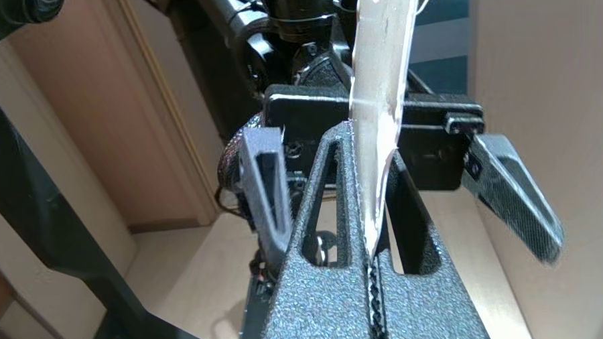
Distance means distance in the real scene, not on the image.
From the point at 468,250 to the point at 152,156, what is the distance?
1062 millimetres

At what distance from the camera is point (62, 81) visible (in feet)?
4.374

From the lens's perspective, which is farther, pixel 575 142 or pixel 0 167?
pixel 575 142

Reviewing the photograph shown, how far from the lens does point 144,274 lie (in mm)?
1530

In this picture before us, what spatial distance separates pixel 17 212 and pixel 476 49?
106.7cm

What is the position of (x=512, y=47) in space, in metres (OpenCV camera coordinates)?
(0.407, -0.235, 0.808)

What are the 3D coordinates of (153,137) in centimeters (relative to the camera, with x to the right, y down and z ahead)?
(-49.0, -10.5, 143.6)

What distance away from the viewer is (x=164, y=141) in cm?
144.0

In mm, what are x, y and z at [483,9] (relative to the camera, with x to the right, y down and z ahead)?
(403, -354, 932)

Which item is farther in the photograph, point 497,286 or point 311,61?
point 497,286

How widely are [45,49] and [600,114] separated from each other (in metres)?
1.393

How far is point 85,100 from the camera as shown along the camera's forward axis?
1.369 meters

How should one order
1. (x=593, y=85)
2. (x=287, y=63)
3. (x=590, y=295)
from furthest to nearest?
1. (x=590, y=295)
2. (x=593, y=85)
3. (x=287, y=63)

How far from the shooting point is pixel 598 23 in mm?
520

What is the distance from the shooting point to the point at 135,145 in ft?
4.776

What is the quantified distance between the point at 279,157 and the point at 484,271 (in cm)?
116.1

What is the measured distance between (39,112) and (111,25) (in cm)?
36.7

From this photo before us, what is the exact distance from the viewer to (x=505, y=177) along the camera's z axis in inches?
7.44

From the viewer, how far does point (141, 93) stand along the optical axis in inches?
53.13

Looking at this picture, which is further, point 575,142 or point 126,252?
point 126,252

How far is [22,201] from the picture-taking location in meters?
0.180

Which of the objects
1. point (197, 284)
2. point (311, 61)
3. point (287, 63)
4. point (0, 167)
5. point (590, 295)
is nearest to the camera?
point (0, 167)

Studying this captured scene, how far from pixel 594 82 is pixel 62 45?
1.328 m
